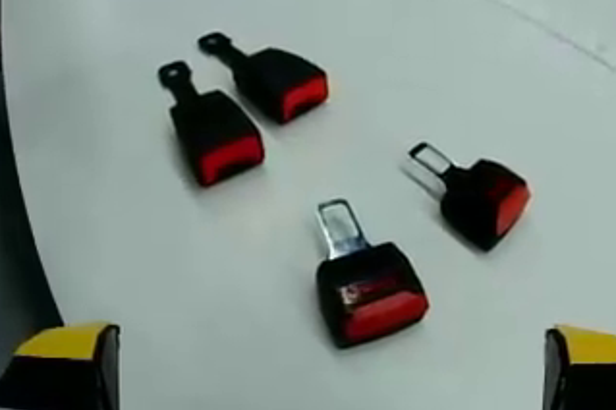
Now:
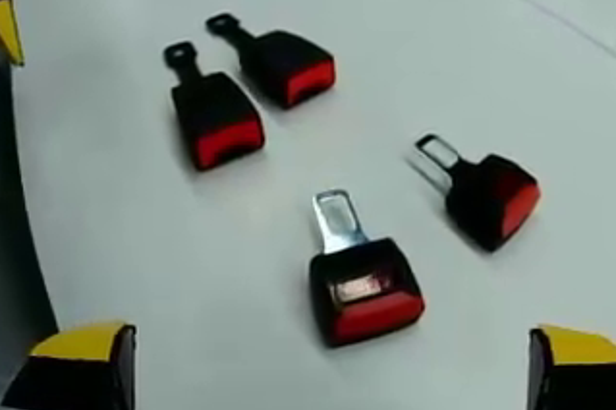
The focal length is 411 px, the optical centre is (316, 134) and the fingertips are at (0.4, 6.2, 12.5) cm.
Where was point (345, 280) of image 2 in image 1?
[353, 283]
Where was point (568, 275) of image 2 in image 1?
[562, 271]
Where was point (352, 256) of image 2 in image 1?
[357, 260]
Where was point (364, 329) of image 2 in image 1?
[372, 329]
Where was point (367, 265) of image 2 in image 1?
[373, 269]
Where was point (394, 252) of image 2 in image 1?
[397, 255]
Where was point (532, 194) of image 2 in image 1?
[522, 195]
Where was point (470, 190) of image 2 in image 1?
[463, 194]
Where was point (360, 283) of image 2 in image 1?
[367, 285]
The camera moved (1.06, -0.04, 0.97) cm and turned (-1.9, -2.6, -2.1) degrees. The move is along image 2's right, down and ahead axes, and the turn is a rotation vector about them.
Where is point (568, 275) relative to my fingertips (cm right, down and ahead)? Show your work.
Same point in image 1: (562, 271)
Lens distortion: too large to triangulate
Depth ≈ 21.5 cm
Right of the camera ≈ 16.1 cm
Down from the camera ≈ 9.0 cm
From the fingertips = (right, down, depth) − fingertips = (16.1, 9.0, 21.5) − (0.4, 6.2, 12.5) = (15.7, 2.8, 9.0) cm
Would closing now pinch that exact spot? no
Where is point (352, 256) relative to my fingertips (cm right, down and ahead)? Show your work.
Same point in image 1: (357, 260)
Lens distortion: small
With the camera's turn undone = (357, 260) rotated by (1.9, 2.6, 2.1) degrees = (371, 248)
Shift in x = 371 − 352 = 19 px
Pixels from centre = 371 − 316 = 55 px
Depth = (focal length × move right − pixels from centre × move ahead) / shift = (411 × 1.06 − 55 × 0.97) / 19 = (435.66 − 53.35) / 19 = 382.31 / 19 = 20.1 cm
Right of the camera ≈ 1.8 cm
Down from the camera ≈ 6.2 cm
From the fingertips = (right, down, depth) − fingertips = (1.8, 6.2, 20.1) − (0.4, 6.2, 12.5) = (1.4, 0.0, 7.6) cm
Would closing now pinch that exact spot? no
